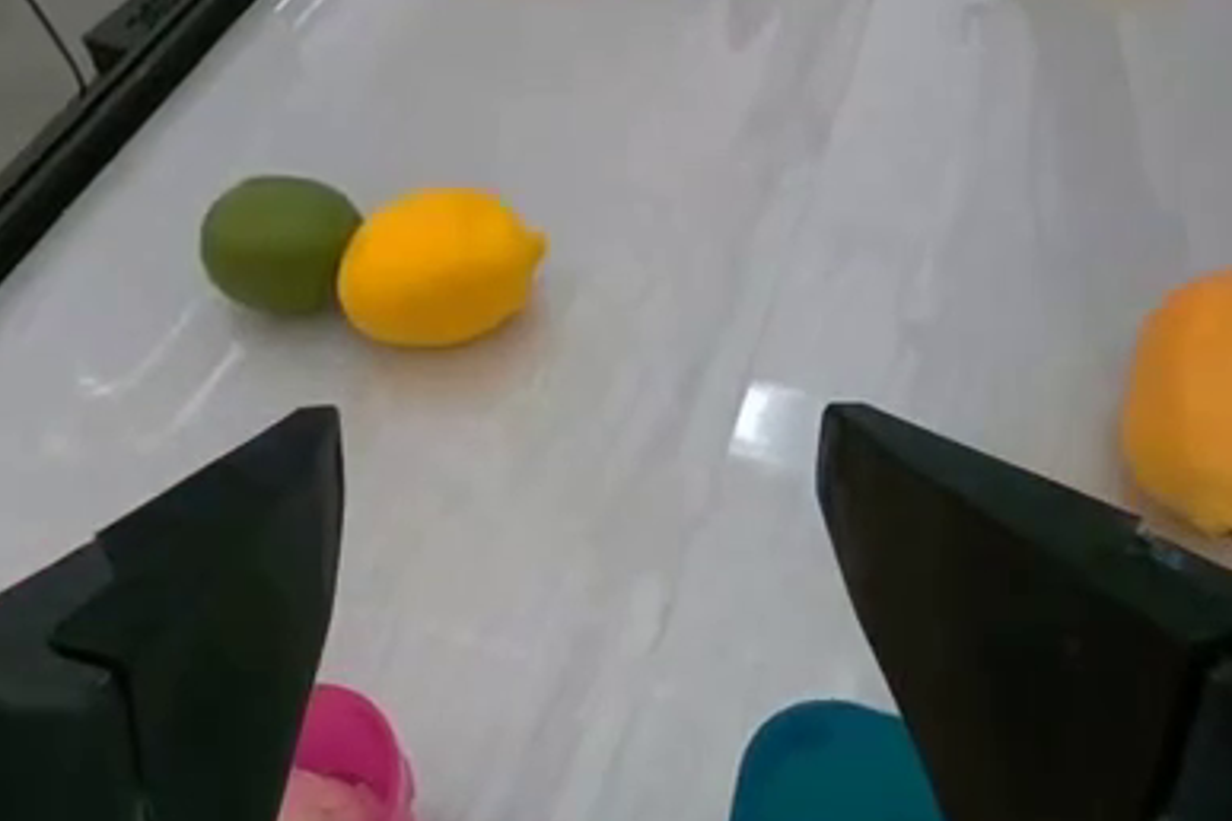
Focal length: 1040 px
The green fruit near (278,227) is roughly 51 millimetres across.
